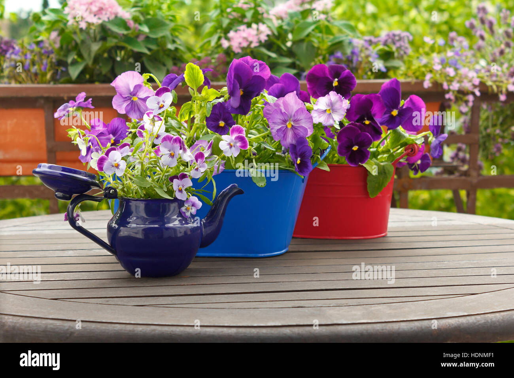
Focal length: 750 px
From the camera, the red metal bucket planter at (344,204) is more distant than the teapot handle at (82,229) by 194 millimetres.
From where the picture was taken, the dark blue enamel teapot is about 724 millimetres away.
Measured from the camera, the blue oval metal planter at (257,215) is 825 millimetres away.
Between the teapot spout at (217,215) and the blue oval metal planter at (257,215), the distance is 62 millimetres.
